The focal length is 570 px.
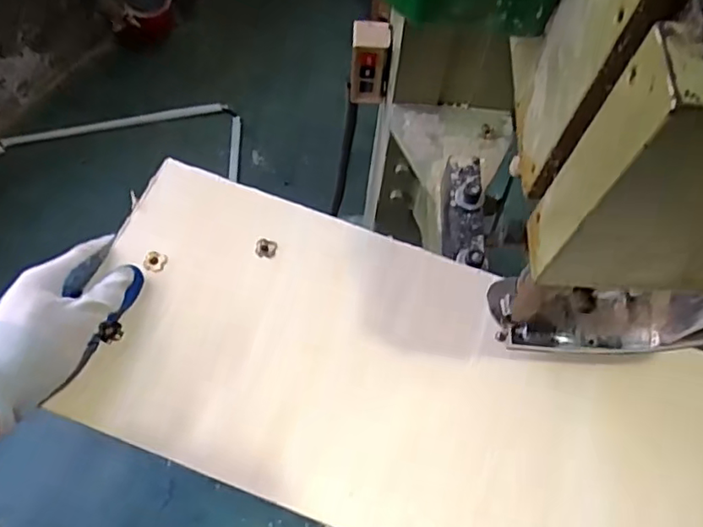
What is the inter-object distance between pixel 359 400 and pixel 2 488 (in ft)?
3.959

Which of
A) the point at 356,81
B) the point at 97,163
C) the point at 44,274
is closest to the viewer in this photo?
the point at 44,274

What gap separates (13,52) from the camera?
1.645 metres

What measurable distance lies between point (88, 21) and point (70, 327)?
170.6cm

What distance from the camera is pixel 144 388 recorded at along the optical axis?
41.3cm

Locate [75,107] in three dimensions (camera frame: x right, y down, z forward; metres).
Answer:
(-0.826, -0.466, 1.755)

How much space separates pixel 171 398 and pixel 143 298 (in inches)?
3.28

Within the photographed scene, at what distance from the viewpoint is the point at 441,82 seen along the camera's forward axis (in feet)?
2.378

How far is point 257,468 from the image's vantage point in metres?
0.401

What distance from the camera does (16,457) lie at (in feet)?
4.203

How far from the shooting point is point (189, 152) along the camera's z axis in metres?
1.751

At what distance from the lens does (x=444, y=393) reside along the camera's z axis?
0.424 metres

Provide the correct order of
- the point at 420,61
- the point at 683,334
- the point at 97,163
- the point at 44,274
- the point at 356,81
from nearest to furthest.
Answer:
the point at 683,334
the point at 44,274
the point at 420,61
the point at 356,81
the point at 97,163

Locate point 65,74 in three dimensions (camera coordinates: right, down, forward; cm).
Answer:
(-86.1, -56.7, 176.7)

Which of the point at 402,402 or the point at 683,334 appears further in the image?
the point at 402,402

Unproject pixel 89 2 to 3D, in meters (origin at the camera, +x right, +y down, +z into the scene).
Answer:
(-0.789, -0.785, 1.771)

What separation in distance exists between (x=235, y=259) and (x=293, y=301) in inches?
2.32

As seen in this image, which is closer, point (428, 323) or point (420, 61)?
point (428, 323)

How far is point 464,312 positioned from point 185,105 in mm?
1568

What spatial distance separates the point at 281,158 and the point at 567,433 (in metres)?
1.436

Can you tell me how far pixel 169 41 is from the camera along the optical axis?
1814 mm

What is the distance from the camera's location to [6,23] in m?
1.593

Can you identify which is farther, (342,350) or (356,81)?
(356,81)
